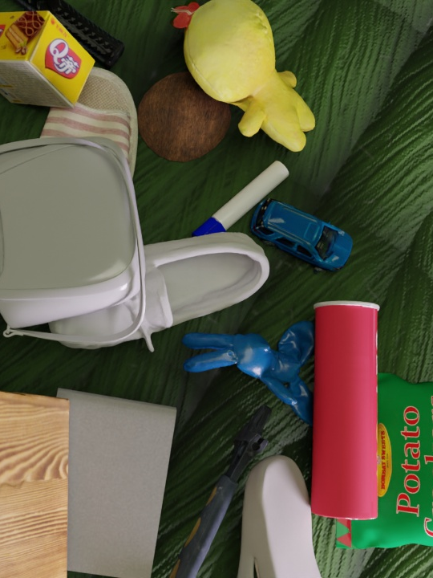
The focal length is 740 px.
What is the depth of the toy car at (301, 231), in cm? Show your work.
Edge pixels: (253, 211), (348, 258)
True span across the view ≈ 12.0 cm
Span in pixels = sqrt((348 - 253)^2 + (258 - 211)^2) = 106 px
Depth = focal length * true span / span in pixels = 740 * 12.0 / 106 = 83.8 cm
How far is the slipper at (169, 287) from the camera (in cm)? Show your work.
Edge pixels: (60, 334), (258, 244)
True span across the view ≈ 23.3 cm
Span in pixels = sqrt((258 - 60)^2 + (334 - 244)^2) = 217 px
Depth = focal length * true span / span in pixels = 740 * 23.3 / 217 = 79.5 cm
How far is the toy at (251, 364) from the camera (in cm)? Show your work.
Edge pixels: (182, 342), (314, 342)
True span across the view ≈ 14.2 cm
Span in pixels = 314 - 182 = 132 px
Depth = focal length * true span / span in pixels = 740 * 14.2 / 132 = 79.6 cm
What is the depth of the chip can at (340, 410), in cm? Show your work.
Edge pixels: (344, 301), (343, 519)
True span across the view ≈ 23.1 cm
Span in pixels = sqrt((344 - 343)^2 + (519 - 301)^2) = 218 px
Depth = focal length * true span / span in pixels = 740 * 23.1 / 218 = 78.4 cm
